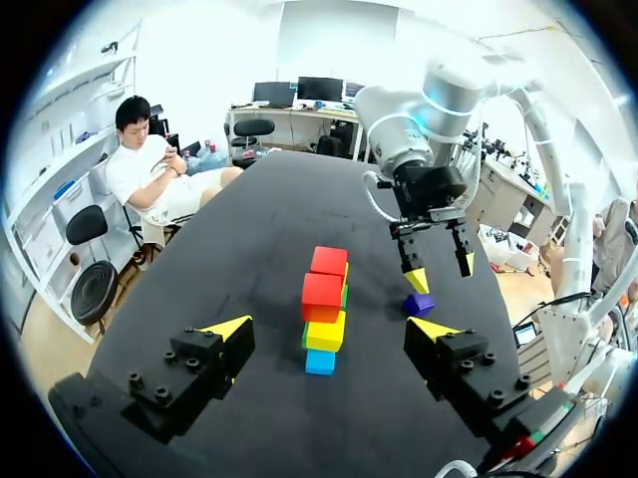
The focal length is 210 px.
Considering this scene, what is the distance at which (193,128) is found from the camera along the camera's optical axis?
1.771 meters

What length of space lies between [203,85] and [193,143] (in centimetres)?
77.0

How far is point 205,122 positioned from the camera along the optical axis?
191.1cm

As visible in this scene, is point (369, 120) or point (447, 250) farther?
point (447, 250)

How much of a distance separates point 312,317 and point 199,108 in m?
2.707

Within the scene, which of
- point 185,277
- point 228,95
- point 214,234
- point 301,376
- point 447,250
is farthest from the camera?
point 228,95

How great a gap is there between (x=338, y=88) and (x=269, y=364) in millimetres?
3063

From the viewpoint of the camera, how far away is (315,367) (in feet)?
0.637

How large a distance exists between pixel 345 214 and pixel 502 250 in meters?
1.847

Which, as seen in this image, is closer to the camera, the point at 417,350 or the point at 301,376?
the point at 417,350

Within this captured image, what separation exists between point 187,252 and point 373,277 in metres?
0.330

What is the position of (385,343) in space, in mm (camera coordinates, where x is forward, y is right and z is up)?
(249, 75, -132)

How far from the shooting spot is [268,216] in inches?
16.56

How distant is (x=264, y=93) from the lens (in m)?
2.470

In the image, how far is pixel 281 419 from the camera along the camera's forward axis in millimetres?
163

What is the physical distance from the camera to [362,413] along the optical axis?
0.176 meters

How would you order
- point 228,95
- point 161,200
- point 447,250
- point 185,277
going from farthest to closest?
point 228,95 → point 161,200 → point 447,250 → point 185,277

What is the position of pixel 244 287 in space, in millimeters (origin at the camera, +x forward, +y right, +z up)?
(289, -124, -65)

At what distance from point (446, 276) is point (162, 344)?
0.478 m

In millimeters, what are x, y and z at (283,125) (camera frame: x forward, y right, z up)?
(2588, -639, 1664)

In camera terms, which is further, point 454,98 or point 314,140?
point 314,140

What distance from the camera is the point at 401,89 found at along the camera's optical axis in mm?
292

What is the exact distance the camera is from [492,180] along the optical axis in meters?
1.445
